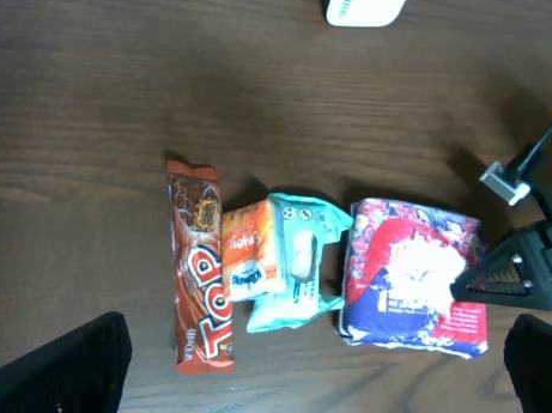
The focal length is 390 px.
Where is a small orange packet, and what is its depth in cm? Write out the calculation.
Location: (253, 277)
Opposite edges: (247, 207), (255, 297)
Apparent span = √((255 - 247)² + (297 - 207)²) = 90 px
Physical span ≈ 7.3 cm
Distance = focal length · physical span / apparent span = 390 · 7.3 / 90 = 31.6 cm
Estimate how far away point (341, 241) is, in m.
0.384
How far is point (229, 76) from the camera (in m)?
0.397
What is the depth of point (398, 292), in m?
0.319
